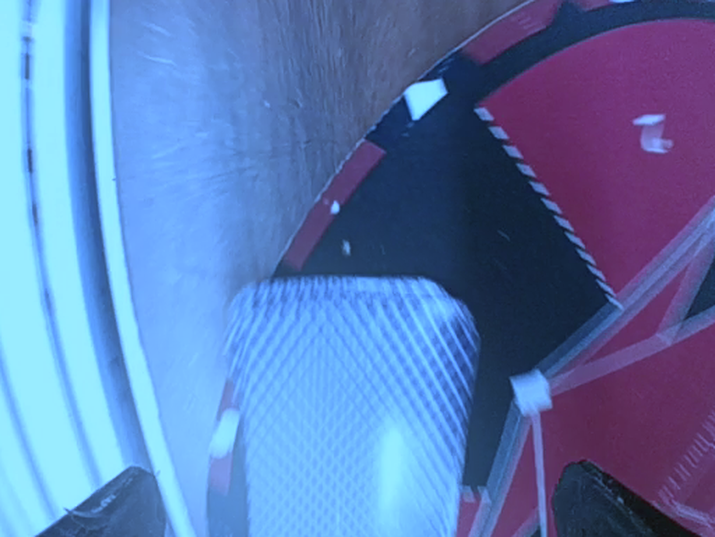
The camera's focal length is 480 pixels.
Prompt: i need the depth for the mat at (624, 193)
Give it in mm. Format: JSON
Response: {"value_mm": 151}

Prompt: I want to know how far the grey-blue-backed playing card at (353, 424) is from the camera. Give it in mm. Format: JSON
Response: {"value_mm": 124}

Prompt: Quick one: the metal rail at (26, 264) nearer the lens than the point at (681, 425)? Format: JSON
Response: {"value": true}

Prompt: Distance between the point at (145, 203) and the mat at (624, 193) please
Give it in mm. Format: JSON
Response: {"value_mm": 163}

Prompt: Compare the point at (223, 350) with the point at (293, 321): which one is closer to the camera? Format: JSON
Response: {"value": "point at (293, 321)"}

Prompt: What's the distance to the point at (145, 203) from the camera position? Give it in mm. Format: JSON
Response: {"value_mm": 138}

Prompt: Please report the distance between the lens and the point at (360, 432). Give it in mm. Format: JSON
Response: {"value_mm": 125}

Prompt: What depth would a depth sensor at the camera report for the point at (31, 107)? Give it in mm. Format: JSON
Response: {"value_mm": 128}

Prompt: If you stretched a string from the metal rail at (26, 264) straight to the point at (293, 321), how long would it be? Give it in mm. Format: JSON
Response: {"value_mm": 102}

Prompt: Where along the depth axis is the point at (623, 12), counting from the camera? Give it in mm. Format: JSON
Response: {"value_mm": 139}

